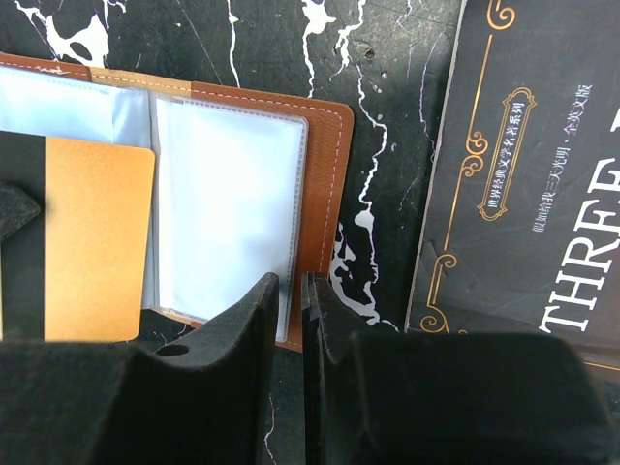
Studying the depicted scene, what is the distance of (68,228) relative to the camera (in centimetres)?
13.8

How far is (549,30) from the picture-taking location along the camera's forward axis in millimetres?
95

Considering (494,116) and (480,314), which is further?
(480,314)

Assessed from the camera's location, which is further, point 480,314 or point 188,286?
point 188,286

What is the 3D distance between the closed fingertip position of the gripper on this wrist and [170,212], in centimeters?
5.5

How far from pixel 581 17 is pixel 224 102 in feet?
0.347

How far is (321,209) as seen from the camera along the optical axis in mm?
139

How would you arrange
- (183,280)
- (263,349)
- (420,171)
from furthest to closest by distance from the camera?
(183,280)
(420,171)
(263,349)

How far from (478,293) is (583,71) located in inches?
2.81

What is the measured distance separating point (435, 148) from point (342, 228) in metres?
0.043

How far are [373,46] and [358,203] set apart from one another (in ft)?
0.171

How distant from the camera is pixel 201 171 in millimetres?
144

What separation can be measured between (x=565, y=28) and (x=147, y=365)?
117mm

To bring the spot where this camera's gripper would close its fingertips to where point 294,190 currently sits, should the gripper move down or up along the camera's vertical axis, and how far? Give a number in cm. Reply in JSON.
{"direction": "up", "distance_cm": 3.3}

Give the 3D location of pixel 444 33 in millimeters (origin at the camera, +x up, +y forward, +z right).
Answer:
(61, 113, 40)

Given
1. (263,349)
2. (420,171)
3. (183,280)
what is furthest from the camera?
(183,280)

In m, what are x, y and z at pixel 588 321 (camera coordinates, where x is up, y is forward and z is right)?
(-0.028, 0.124, 0.091)

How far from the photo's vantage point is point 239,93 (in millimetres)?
134

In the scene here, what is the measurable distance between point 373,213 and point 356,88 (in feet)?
0.142

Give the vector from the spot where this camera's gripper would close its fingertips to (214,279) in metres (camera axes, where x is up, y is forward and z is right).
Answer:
(-0.001, 0.010, -0.032)

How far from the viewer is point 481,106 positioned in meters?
0.108

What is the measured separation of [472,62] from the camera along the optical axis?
0.103m

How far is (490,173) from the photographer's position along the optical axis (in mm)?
115

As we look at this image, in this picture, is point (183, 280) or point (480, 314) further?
point (183, 280)

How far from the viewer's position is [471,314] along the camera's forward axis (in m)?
0.133

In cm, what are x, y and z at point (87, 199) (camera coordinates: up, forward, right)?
(1.4, 13.8, -8.2)

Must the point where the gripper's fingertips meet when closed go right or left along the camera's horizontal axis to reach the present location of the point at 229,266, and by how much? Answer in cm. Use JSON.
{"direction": "left", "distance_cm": 2.5}
